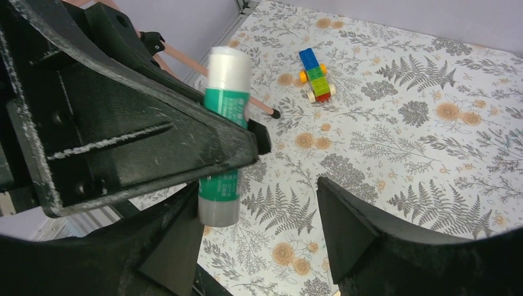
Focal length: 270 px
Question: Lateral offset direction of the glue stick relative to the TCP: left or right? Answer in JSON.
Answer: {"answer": "left"}

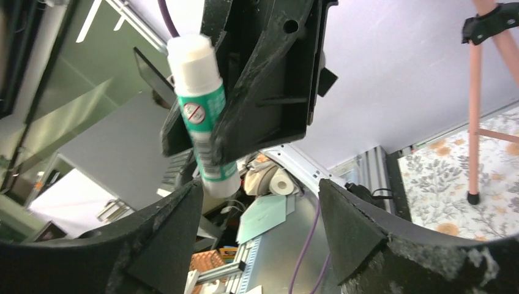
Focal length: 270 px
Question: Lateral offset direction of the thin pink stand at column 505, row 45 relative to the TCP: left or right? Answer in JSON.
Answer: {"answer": "right"}

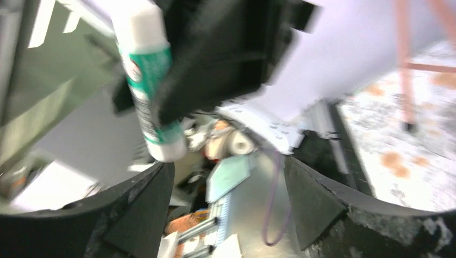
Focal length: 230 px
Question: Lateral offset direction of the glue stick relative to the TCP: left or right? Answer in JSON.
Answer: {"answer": "left"}

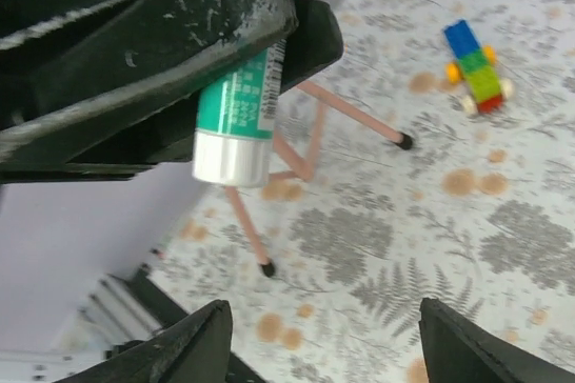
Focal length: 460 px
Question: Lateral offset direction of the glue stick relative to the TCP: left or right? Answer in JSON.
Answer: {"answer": "left"}

